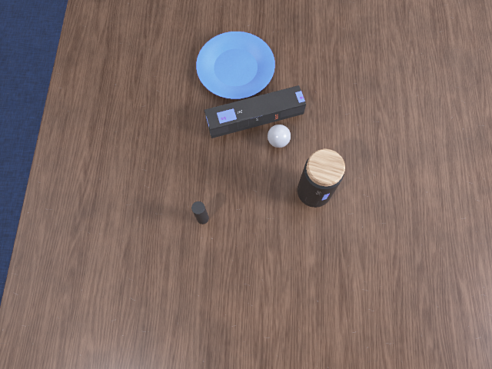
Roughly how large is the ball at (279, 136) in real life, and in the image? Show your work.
Physical span: about 4.0 cm
Edge pixels: (279, 124), (279, 147)
Span in pixels = 147 - 124 = 23 px
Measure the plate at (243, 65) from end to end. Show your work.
Physical span: about 15.6 cm
Edge pixels: (196, 65), (274, 65)
Span in pixels = 274 - 196 = 78 px
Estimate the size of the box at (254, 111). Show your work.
Physical span: about 18.4 cm
Edge pixels: (208, 123), (304, 99)
Span in pixels = sqrt((304 - 208)^2 + (123 - 99)^2) = 99 px
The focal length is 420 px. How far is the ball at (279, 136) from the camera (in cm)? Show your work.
Distance from the camera = focal length * physical span / span in pixels = 420 * 4.0 / 23 = 73.0 cm
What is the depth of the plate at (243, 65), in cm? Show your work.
Distance from the camera = focal length * physical span / span in pixels = 420 * 15.6 / 78 = 84.0 cm
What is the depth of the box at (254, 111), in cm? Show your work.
Distance from the camera = focal length * physical span / span in pixels = 420 * 18.4 / 99 = 78.1 cm
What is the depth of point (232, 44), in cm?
86.0
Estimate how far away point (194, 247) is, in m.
0.736
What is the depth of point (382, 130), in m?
0.805
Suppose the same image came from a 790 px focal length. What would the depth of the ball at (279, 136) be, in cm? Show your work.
Distance from the camera = focal length * physical span / span in pixels = 790 * 4.0 / 23 = 137.4 cm
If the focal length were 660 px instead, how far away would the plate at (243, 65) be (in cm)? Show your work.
Distance from the camera = focal length * physical span / span in pixels = 660 * 15.6 / 78 = 132.0 cm
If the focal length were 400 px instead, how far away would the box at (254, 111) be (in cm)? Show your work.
Distance from the camera = focal length * physical span / span in pixels = 400 * 18.4 / 99 = 74.3 cm
